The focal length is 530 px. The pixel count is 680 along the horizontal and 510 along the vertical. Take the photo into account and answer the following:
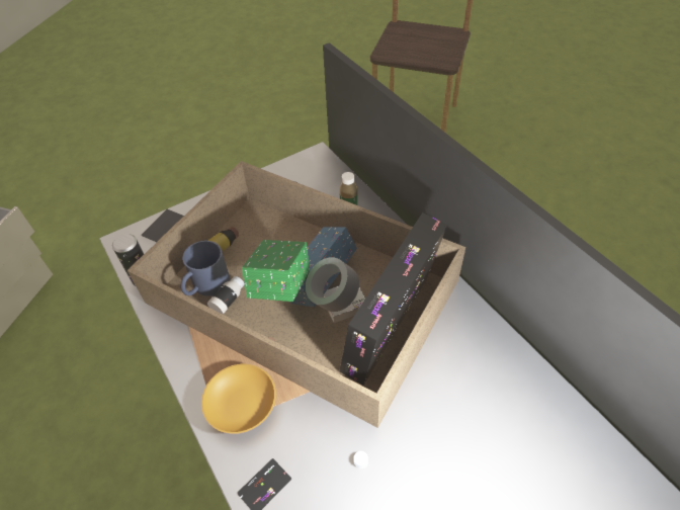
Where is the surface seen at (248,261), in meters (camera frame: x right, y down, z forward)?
(-0.182, 0.013, 1.061)

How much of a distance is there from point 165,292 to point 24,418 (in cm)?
129.3

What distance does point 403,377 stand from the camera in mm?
1059

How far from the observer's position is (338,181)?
1.46 m

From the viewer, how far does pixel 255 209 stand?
4.595 feet

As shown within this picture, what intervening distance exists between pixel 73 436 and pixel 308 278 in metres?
1.34

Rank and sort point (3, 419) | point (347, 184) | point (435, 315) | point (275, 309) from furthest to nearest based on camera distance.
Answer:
point (3, 419)
point (347, 184)
point (275, 309)
point (435, 315)

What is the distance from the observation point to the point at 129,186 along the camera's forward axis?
2769 mm

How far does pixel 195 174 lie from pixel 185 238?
1.66 m

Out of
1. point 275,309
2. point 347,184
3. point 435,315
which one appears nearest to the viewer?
point 435,315

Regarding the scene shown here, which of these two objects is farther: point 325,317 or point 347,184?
point 347,184

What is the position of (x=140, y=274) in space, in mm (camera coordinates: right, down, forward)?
(-420, 41, 1124)

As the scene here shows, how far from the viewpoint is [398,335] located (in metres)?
1.14

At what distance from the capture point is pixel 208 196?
1.27 m

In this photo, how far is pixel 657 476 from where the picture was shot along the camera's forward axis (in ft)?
3.10

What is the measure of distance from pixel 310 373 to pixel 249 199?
59.1 centimetres

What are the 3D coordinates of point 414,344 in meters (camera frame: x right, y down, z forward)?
(0.143, 0.172, 1.027)

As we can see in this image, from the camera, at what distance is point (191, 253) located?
1.21 metres

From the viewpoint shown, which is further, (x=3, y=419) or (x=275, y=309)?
(x=3, y=419)

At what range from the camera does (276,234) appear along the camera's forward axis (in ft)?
4.41

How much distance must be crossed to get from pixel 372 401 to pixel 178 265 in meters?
0.59

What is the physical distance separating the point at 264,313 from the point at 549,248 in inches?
23.99
